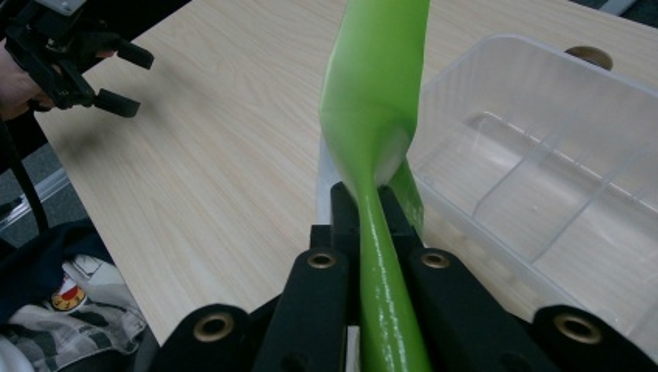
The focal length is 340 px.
Ranking the point at [368, 213] and the point at [483, 261] by depth, the farther comes out as the point at [483, 261].
Comparing the point at [104, 261] and the point at [343, 258], the smaller distance from the camera belongs to the point at [343, 258].
Comparing the point at [118, 241] with the point at [533, 293], the nearer to the camera is the point at [533, 293].
The camera sees the point at [449, 62] at a depth of 40.2 centimetres.
